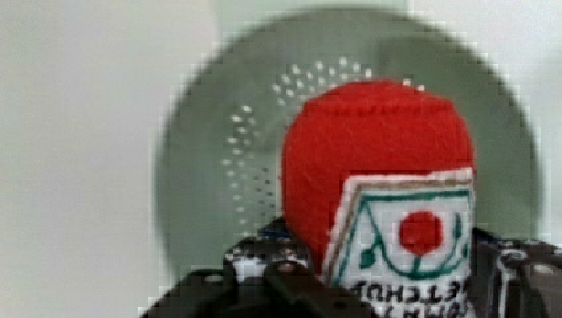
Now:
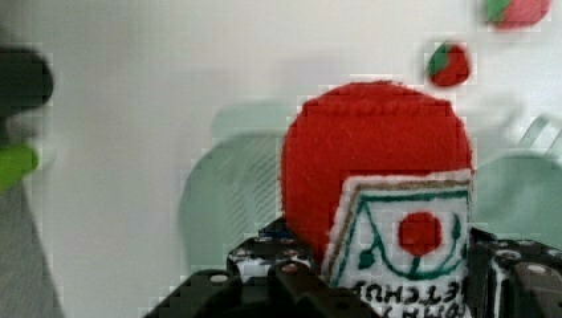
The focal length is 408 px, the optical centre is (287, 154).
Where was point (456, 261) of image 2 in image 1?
moved
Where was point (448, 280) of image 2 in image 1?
moved
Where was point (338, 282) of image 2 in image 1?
moved
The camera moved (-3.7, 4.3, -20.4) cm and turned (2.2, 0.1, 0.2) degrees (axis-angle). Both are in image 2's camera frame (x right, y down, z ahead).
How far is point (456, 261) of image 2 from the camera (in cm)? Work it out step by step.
Match in image 1: it moved, so can't triangulate
Estimated depth ≈ 13.3 cm
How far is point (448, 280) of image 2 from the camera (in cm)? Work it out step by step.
Match in image 1: it moved, so can't triangulate
Estimated depth ≈ 13.2 cm
